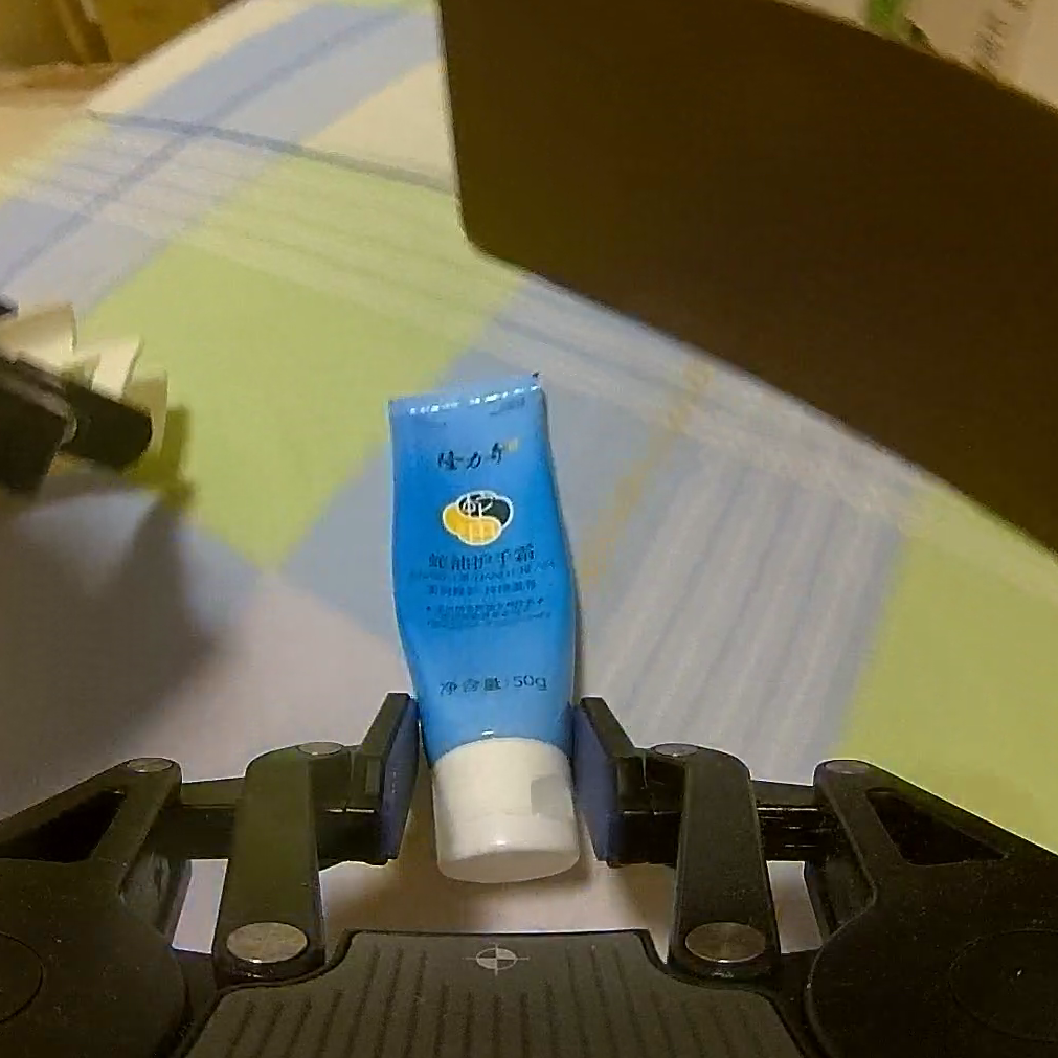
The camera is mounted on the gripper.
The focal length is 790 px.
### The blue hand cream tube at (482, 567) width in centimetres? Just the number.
3.2

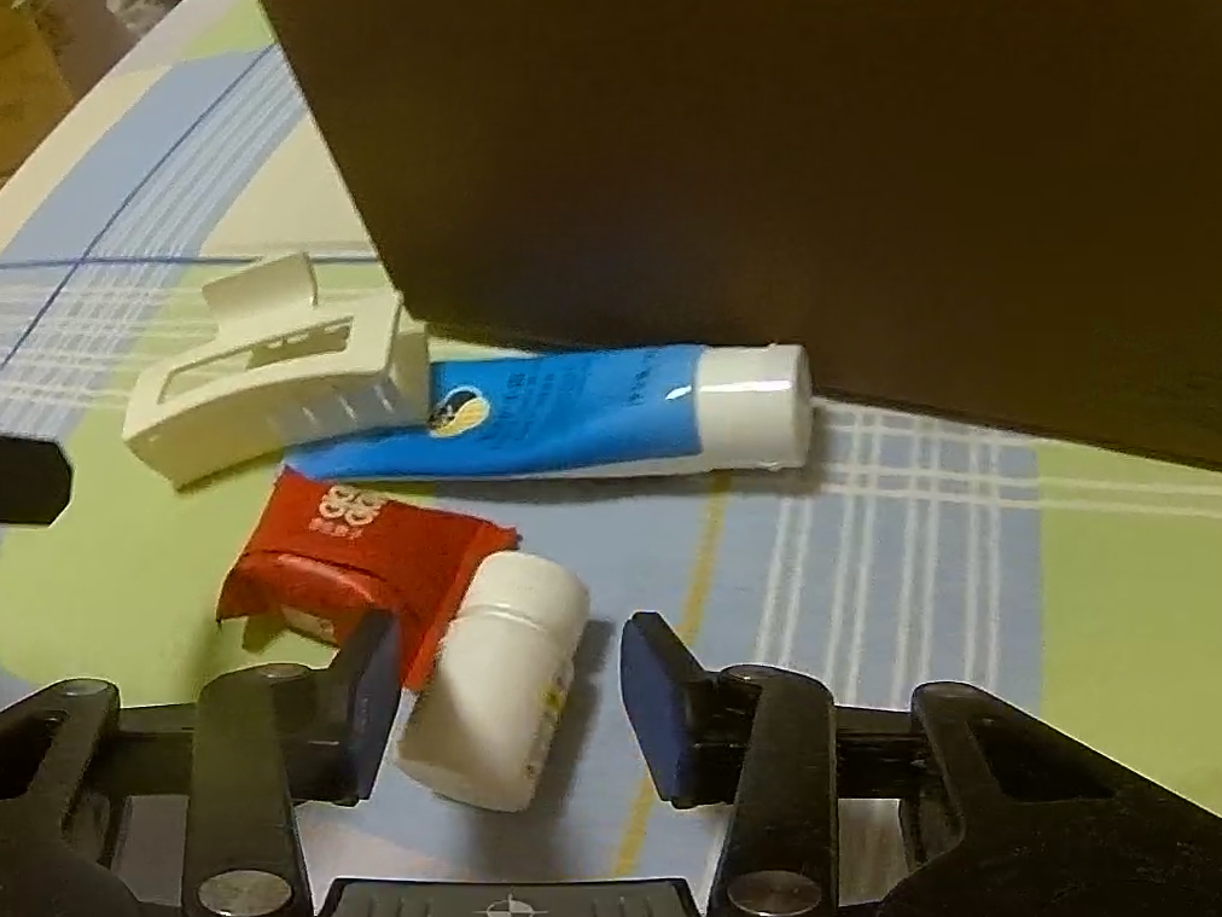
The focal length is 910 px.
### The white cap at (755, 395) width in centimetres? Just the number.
2.5

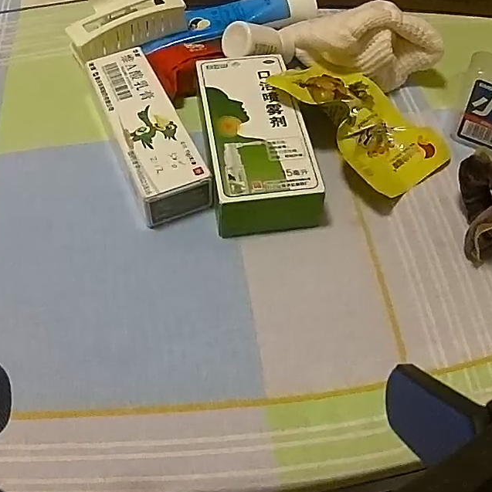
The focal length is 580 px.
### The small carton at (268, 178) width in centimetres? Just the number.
5.5

